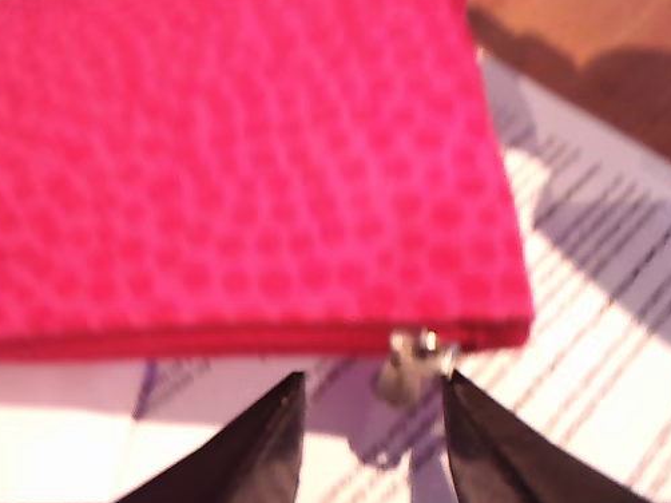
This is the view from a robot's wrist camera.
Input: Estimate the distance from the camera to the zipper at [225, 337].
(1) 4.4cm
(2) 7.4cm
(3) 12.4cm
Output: 3
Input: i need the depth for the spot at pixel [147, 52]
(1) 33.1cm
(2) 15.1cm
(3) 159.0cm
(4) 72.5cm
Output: 2
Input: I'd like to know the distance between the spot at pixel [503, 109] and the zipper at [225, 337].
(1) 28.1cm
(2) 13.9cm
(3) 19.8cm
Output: 2
